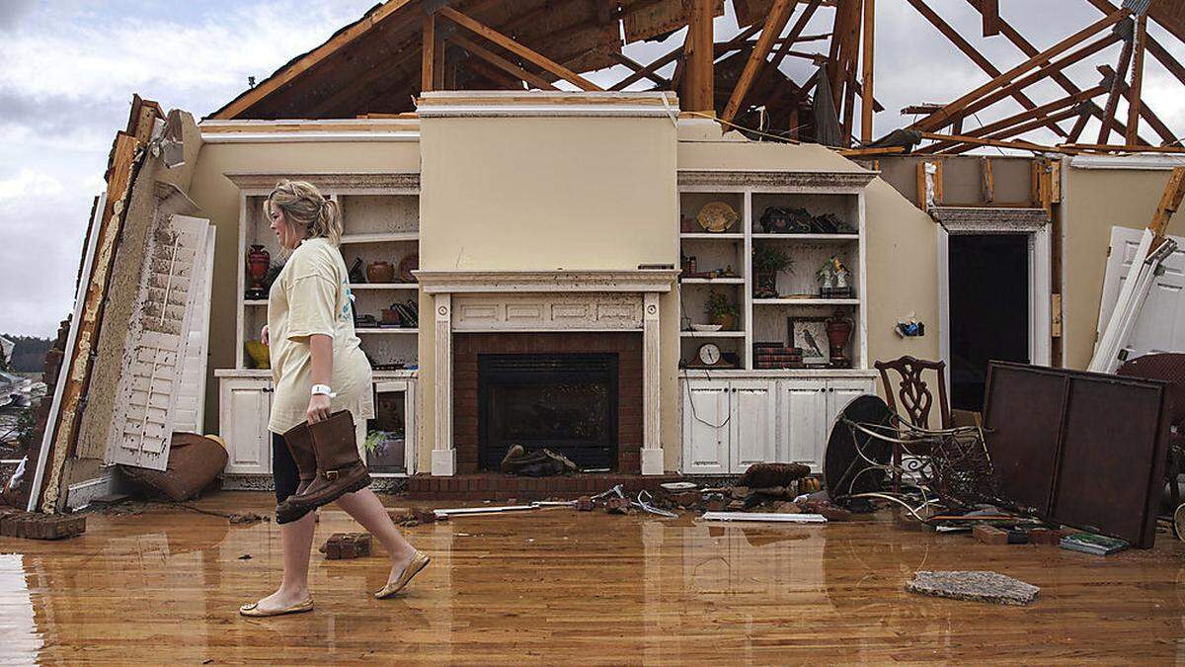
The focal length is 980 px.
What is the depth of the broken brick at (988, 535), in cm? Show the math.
Edge pixels: (972, 531), (1008, 538)
Real size ≈ 18.0 cm
Apparent size = sqrt((1008 - 972)^2 + (538 - 531)^2) = 37 px
Depth = focal length * real size / apparent size = 980 * 18.0 / 37 = 476.8 cm
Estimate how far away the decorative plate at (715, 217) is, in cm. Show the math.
Edge pixels: (696, 217), (739, 217)
Real size ≈ 32.1 cm
Apparent size = 739 - 696 = 43 px
Depth = focal length * real size / apparent size = 980 * 32.1 / 43 = 731.6 cm
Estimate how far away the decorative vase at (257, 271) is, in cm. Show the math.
Edge pixels: (257, 244), (257, 299)
Real size ≈ 39.9 cm
Apparent size = 299 - 244 = 55 px
Depth = focal length * real size / apparent size = 980 * 39.9 / 55 = 710.9 cm
